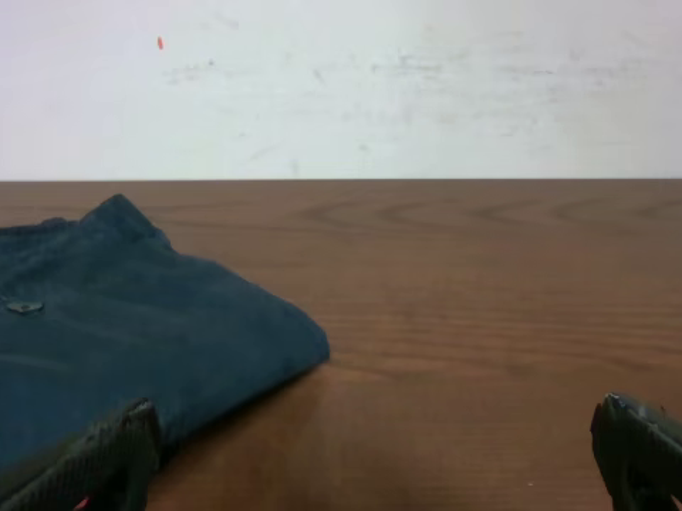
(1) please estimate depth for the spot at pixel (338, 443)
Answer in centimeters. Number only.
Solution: 27.8
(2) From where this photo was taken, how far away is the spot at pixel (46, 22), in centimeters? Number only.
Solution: 53.1
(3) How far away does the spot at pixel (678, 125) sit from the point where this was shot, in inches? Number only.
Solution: 22.1
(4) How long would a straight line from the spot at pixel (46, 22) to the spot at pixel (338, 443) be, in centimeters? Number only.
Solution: 55.2
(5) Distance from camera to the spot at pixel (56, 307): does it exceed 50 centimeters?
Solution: no
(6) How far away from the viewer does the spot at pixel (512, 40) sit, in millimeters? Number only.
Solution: 519
